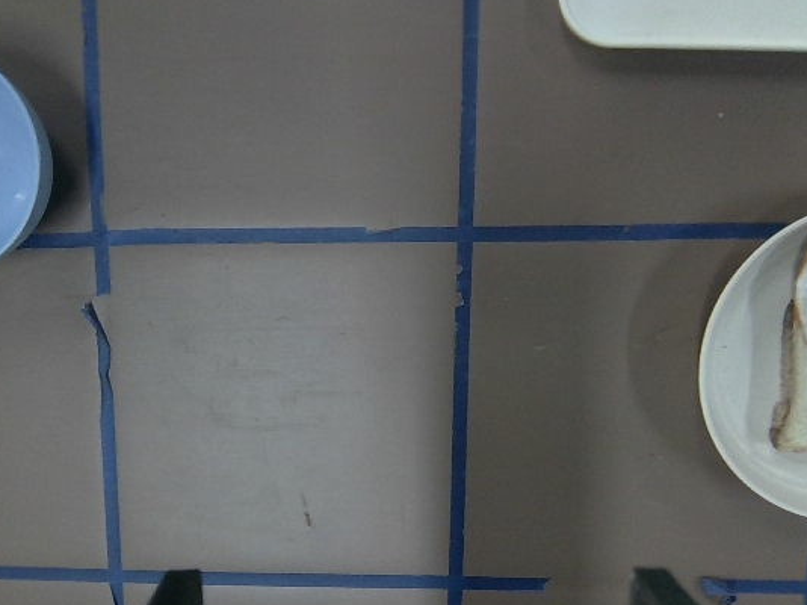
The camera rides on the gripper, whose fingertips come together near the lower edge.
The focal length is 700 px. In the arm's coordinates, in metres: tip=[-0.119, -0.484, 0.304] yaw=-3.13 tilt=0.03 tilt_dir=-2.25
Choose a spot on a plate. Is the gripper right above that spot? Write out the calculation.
Plate: pixel (739, 363)
Spot straight below the gripper: (369, 376)
Gap right in the picture ~ 0.244 m
Gap up in the picture ~ 0.006 m
Picture right, in the arm's axes = (cos(yaw), sin(yaw)) = (cos(-3.13), sin(-3.13)) = (-1.000, -0.012)
Picture up, in the arm's axes = (-sin(yaw), cos(yaw)) = (0.012, -1.000)
Move = gap right * picture right + gap up * picture up = 0.244 * (-1.000, -0.012) + 0.006 * (0.012, -1.000) = (-0.244, -0.009) m
Target = tip + move = (-0.119, -0.484) + (-0.244, -0.009) = (-0.363, -0.493) m
Distance to move = sqrt((-0.244)**2 + (-0.009)**2) = 0.244 m
Lined up (within 0.02 m)? 0.244 >= 0.02, so no
